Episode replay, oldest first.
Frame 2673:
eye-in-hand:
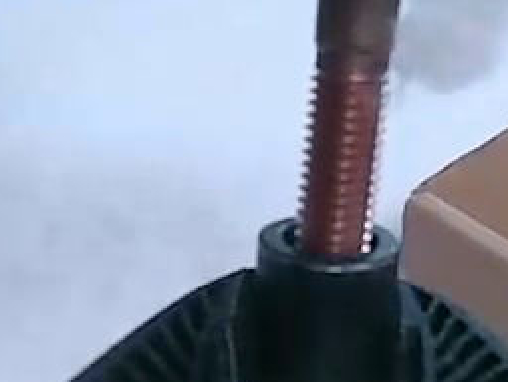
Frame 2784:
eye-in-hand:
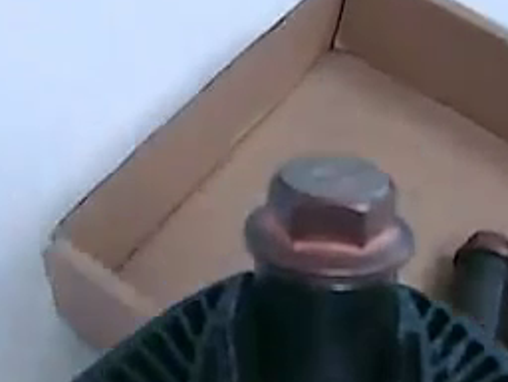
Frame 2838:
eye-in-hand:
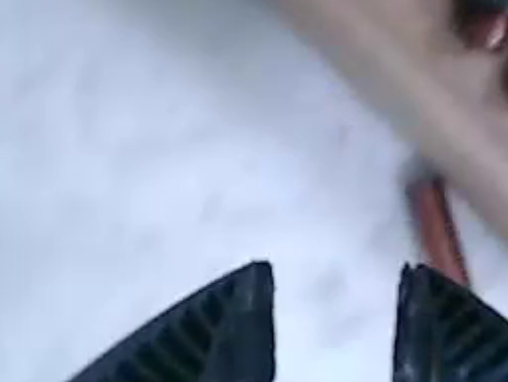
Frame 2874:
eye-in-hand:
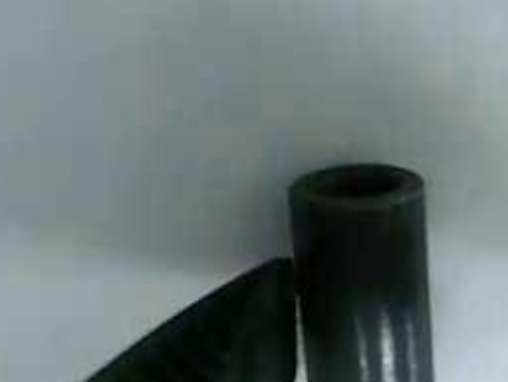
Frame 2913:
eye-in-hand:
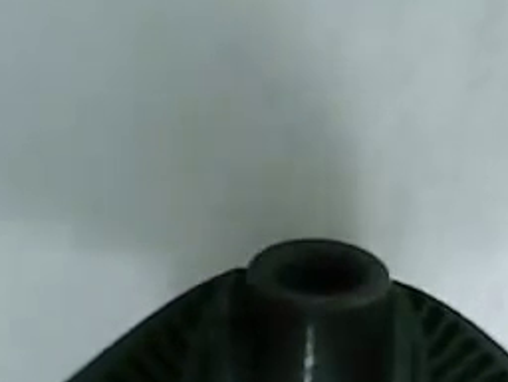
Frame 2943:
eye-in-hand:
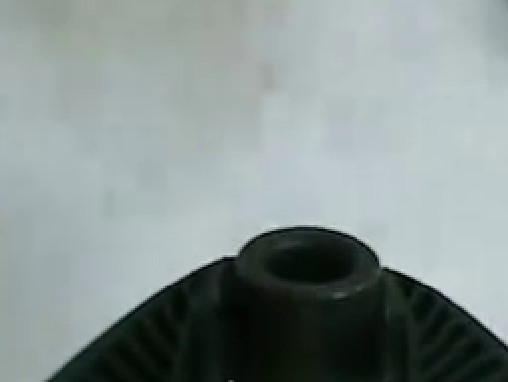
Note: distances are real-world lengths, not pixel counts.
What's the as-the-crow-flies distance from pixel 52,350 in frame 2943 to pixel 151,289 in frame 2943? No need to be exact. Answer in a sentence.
It comes to 0.02 m.
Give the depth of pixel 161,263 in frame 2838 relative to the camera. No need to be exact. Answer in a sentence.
Its depth is about 0.20 m.
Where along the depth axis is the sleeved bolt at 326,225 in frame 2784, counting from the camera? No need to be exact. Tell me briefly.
0.11 m.
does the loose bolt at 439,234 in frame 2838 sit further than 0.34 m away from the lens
no
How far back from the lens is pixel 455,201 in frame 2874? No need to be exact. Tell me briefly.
Roughly 0.13 m from the viewpoint.
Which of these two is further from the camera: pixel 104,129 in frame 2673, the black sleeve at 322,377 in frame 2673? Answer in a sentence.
It would be pixel 104,129 in frame 2673.
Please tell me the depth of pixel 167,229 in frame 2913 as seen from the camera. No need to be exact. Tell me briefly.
About 0.13 m from the camera.
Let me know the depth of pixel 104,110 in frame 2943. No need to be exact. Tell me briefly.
Somewhere near 0.18 m.
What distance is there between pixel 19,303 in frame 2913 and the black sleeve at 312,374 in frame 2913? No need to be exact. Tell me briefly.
Straight line: 0.05 m.
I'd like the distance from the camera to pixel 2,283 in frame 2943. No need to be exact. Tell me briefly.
0.18 m or so.
